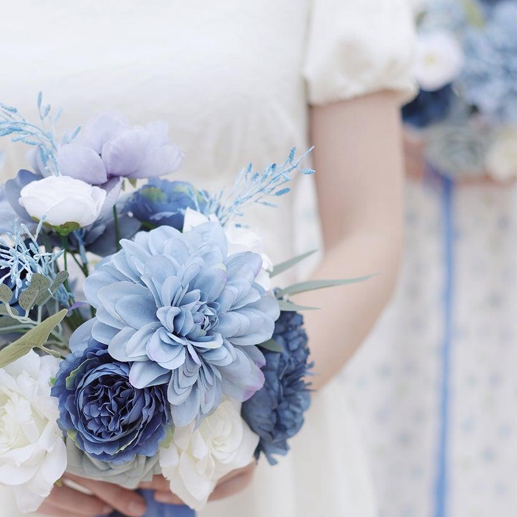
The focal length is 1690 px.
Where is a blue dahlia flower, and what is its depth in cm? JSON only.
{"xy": [182, 315], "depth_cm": 101.3}
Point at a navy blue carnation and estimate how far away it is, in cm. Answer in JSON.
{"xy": [281, 389], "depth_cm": 108.8}
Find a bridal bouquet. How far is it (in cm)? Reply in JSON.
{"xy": [103, 319], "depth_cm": 101.9}
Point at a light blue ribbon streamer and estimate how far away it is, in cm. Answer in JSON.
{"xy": [443, 407], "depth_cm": 176.5}
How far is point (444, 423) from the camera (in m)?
1.765
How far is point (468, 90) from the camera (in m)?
1.654
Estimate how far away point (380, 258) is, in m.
1.297
